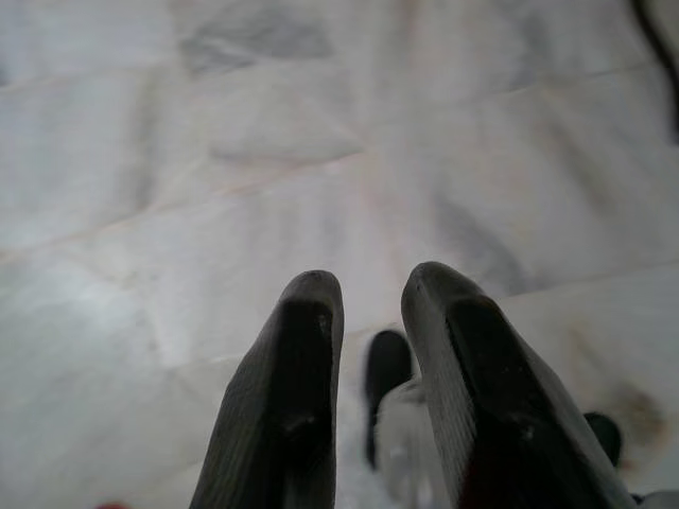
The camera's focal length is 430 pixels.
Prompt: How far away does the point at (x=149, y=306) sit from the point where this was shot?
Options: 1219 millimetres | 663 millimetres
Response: 663 millimetres

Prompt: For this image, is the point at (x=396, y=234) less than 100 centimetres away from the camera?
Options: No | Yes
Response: Yes

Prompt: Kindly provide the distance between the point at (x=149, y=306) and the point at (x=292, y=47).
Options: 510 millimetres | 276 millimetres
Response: 510 millimetres

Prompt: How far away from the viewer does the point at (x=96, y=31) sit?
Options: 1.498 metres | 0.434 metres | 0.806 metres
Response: 0.806 metres

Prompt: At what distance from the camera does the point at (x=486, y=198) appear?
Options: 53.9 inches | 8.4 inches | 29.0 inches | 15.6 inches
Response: 29.0 inches

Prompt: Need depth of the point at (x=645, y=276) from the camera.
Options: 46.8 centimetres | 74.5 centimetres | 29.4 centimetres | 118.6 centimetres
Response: 74.5 centimetres

